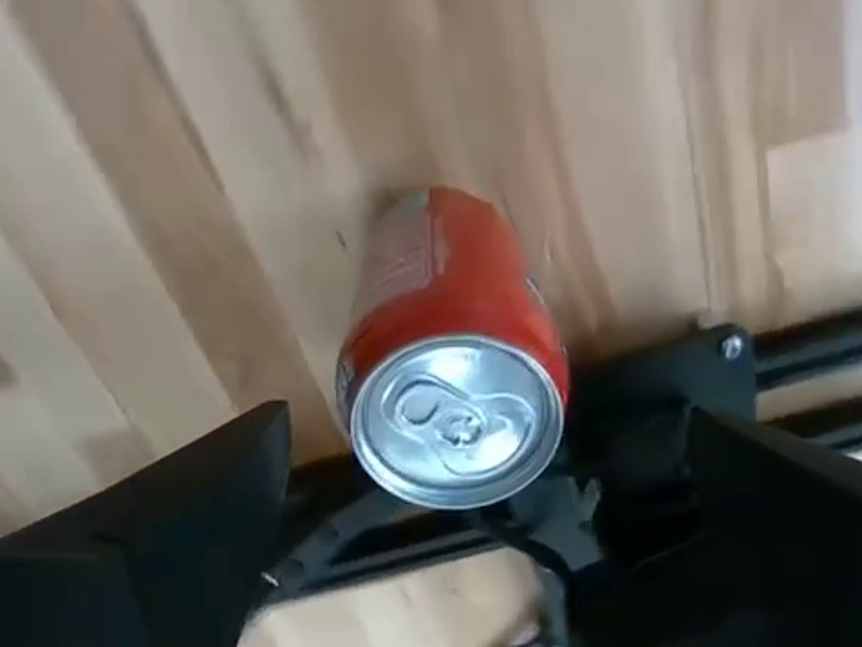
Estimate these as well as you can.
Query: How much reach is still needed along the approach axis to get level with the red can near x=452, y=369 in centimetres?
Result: About 3.4 cm
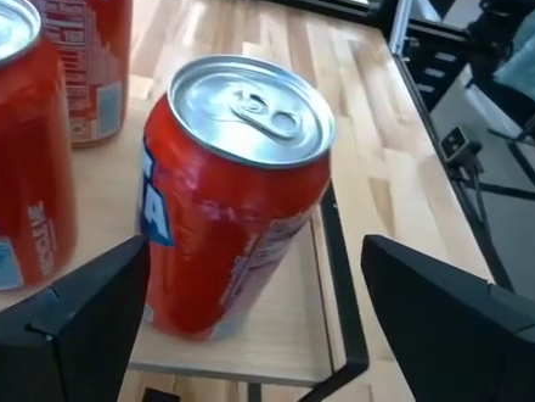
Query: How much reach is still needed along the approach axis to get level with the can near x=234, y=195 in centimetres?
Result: About 1.0 cm
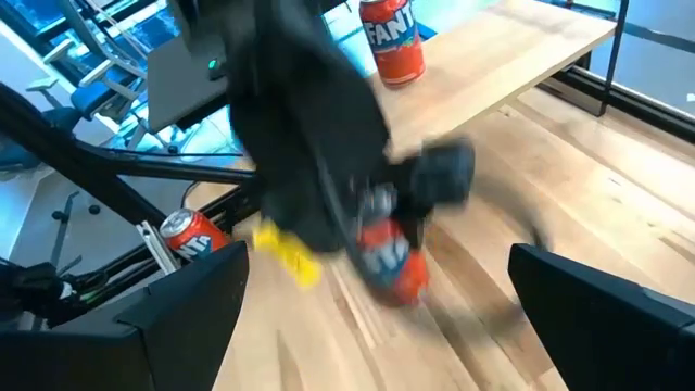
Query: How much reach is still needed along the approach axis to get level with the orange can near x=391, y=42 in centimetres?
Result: About 38.5 cm
